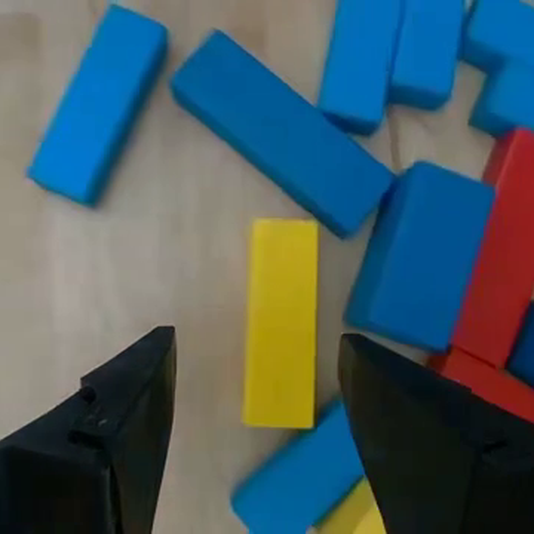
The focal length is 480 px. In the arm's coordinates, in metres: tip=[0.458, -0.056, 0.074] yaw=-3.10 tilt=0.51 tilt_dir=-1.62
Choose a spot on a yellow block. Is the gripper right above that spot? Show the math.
Yellow block: pixel (281, 322)
Going straight down, the gripper lands at: (247, 353)
Error right in the picture: about 0.012 m
Error up in the picture: about 0.011 m
Picture right, in the arm's axes = (cos(yaw), sin(yaw)) = (cos(-3.10), sin(-3.10)) = (-0.999, -0.042)
Picture up, in the arm's axes = (-sin(yaw), cos(yaw)) = (0.042, -0.999)
Move = error right * picture right + error up * picture up = 0.012 * (-0.999, -0.042) + 0.011 * (0.042, -0.999) = (-0.012, -0.011) m
New position = tip + move = (0.458, -0.056) + (-0.012, -0.011) = (0.446, -0.067) m
Length of the move = sqrt((-0.012)^2 + (-0.011)^2) = 0.016 m
Lined up (within 0.02 m)? 0.016 < 0.02, so yes
